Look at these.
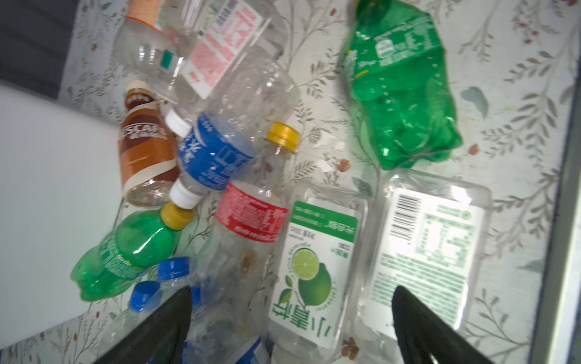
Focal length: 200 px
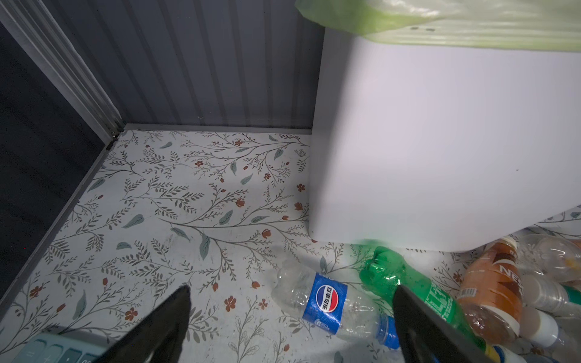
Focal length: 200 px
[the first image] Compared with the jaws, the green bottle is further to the left in the image.
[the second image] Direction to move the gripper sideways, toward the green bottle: right.
